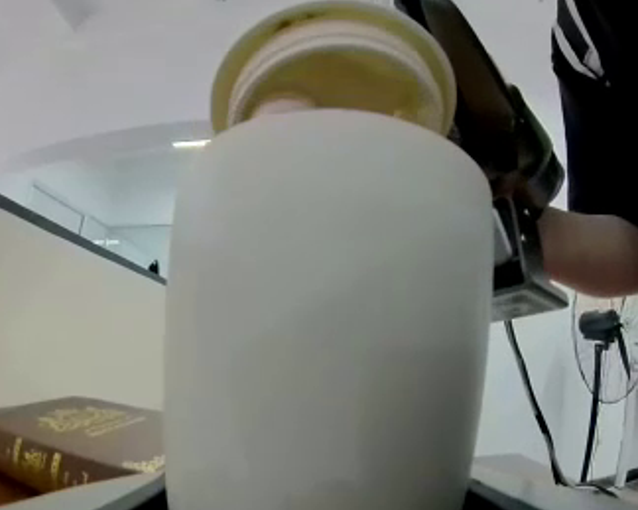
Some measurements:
closer: the spot at pixel (188, 186) or the spot at pixel (518, 447)	spot at pixel (188, 186)
closer: the spot at pixel (548, 91) or the spot at pixel (119, 211)	spot at pixel (548, 91)
closer: the spot at pixel (95, 272) or the spot at pixel (111, 414)	spot at pixel (111, 414)
the spot at pixel (146, 123) range from camera (m)	1.74
